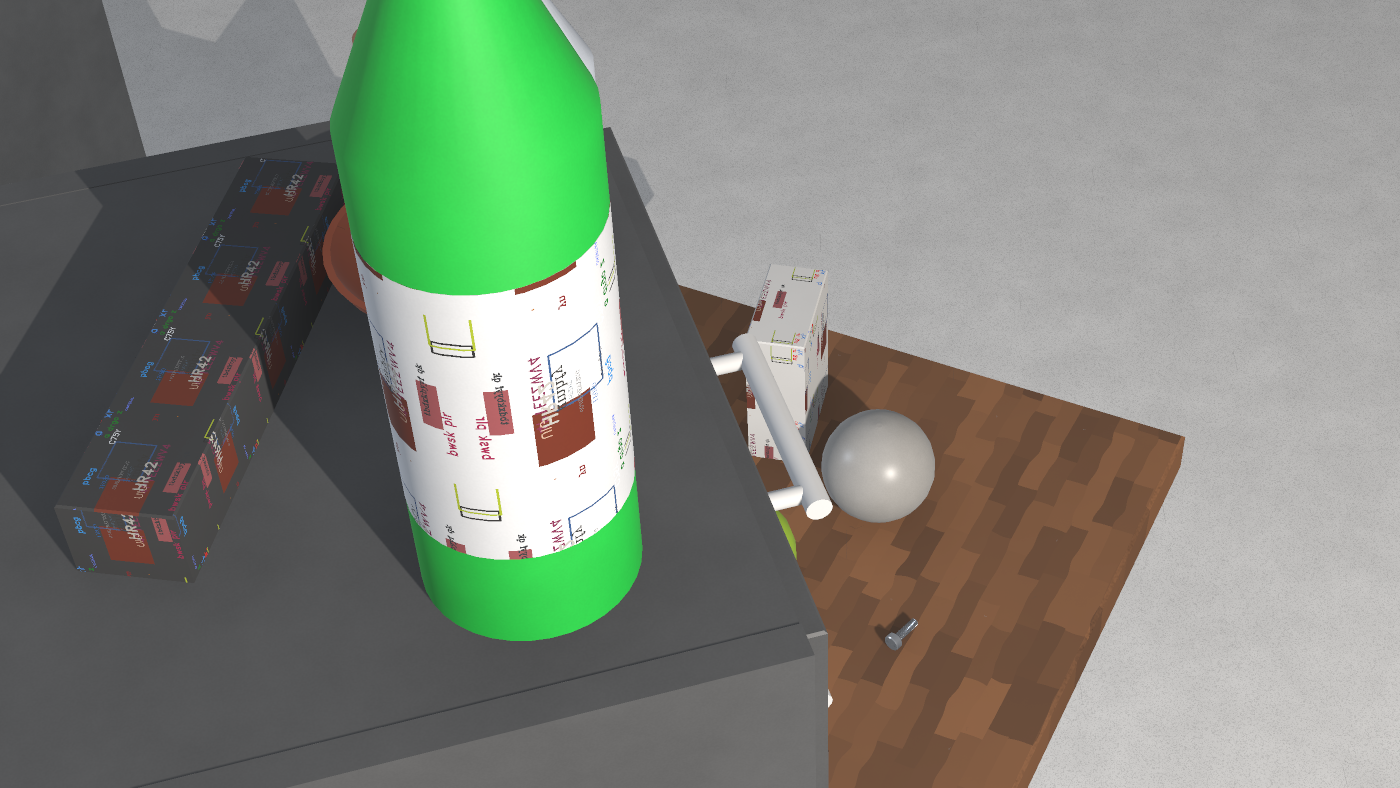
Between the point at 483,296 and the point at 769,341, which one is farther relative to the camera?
the point at 769,341

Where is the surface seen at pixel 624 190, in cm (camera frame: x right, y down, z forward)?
(-3.2, -8.7, 87.8)

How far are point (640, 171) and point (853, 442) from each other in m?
1.558

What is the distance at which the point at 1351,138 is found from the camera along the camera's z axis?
2.689 metres

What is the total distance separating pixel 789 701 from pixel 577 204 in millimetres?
198

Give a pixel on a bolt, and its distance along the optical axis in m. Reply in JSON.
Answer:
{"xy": [903, 632], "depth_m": 1.156}

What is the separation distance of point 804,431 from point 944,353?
1.201 m

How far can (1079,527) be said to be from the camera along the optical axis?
1217mm

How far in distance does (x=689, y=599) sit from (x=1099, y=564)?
0.559 meters

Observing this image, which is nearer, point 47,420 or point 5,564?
point 5,564

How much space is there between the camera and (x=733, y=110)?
2.795 metres

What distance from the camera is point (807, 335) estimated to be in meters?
1.207

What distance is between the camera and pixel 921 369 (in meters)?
1.322

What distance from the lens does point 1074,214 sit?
8.531ft

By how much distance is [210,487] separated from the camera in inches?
27.95

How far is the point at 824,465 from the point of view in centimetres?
120.6

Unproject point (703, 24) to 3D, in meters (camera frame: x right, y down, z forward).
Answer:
(0.005, -0.529, 2.950)
